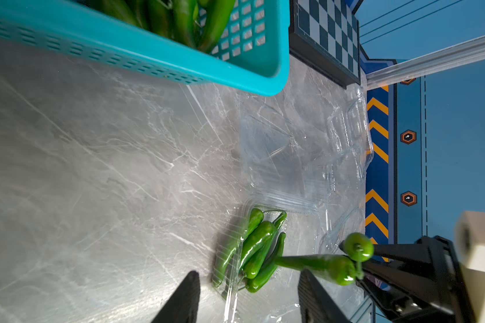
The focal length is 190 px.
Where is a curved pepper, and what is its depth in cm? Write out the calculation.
Location: (252, 267)
Endpoints: (246, 276), (286, 217)
Size in the image = √((286 − 246)² + (276 − 217)²) = 71 px
Physical size ≈ 9.8 cm
Distance = focal length × physical size / size in the image = 190 × 9.8 / 71 = 26.2 cm
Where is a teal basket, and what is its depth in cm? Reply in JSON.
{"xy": [65, 36], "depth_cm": 7.5}
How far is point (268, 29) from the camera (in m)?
0.169
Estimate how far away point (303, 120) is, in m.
0.384
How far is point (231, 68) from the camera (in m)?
0.126
